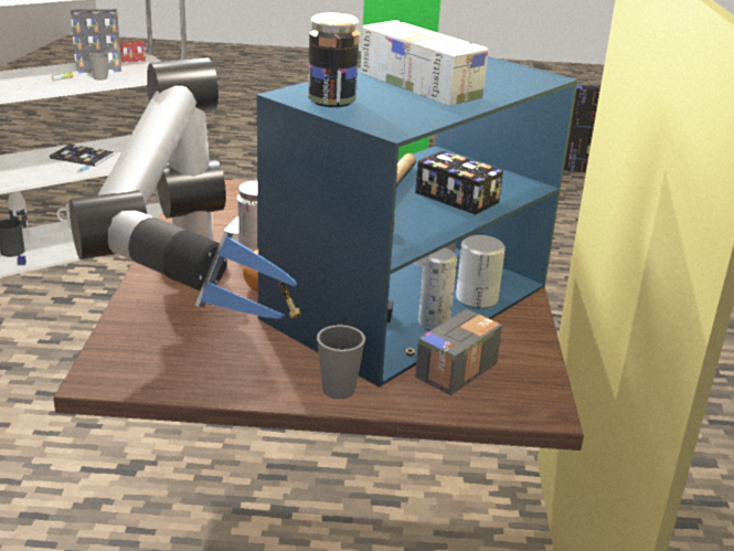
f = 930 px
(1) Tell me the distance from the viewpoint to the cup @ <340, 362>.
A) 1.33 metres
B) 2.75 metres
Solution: A) 1.33 metres
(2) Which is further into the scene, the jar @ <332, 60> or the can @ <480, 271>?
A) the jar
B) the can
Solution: B) the can
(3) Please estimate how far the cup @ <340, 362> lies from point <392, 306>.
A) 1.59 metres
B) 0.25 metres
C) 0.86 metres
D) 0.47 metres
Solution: B) 0.25 metres
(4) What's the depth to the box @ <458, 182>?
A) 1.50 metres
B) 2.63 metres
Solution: A) 1.50 metres
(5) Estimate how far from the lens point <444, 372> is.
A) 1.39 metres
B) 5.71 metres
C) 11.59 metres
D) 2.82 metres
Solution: A) 1.39 metres
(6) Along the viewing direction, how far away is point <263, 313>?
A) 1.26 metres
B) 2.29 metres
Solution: A) 1.26 metres
